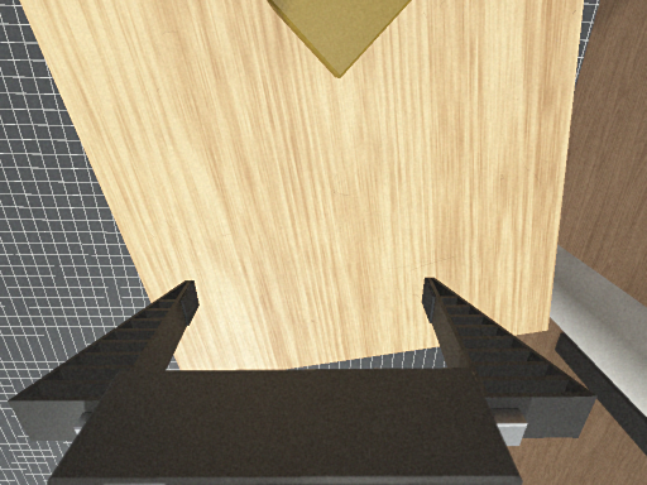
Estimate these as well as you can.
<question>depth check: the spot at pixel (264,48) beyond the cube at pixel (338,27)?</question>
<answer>Yep.</answer>
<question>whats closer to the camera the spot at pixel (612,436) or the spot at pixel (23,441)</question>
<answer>The spot at pixel (23,441).</answer>
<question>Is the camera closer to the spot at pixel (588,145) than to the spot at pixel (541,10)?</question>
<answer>Nope.</answer>
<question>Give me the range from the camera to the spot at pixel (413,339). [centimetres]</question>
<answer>33.6 centimetres.</answer>
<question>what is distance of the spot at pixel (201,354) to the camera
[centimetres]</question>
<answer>33.7 centimetres.</answer>
